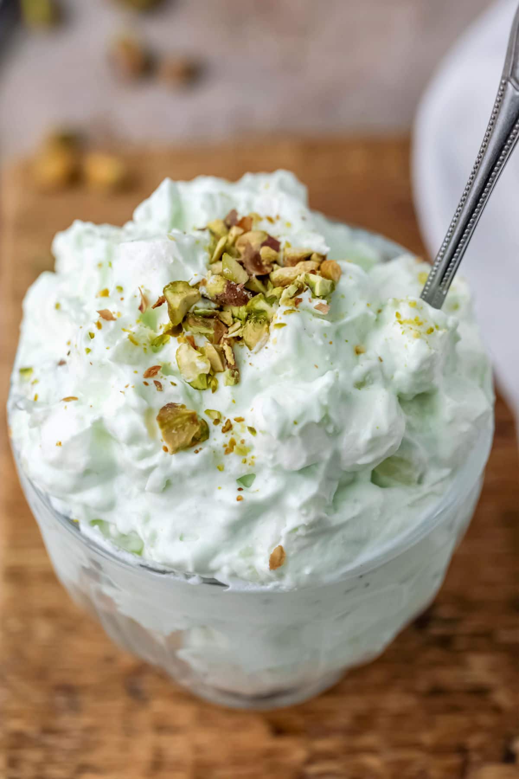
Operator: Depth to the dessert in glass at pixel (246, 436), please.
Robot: Roughly 22.3 cm from the viewpoint.
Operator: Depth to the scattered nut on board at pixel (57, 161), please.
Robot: Estimated at 38.0 cm.
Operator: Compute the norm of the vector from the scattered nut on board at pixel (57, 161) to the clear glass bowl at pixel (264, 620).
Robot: It comes to 19.0 cm.
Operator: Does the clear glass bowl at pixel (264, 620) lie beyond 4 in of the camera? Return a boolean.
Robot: true
